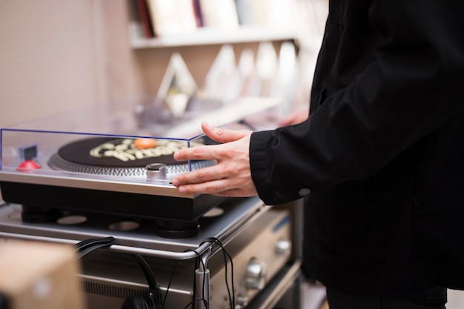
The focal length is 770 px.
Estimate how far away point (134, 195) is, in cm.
127.8
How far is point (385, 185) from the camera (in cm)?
120.6
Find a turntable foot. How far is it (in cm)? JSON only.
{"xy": [176, 229], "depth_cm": 127.4}
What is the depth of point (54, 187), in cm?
132.5
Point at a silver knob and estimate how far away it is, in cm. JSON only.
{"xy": [256, 275], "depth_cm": 141.8}
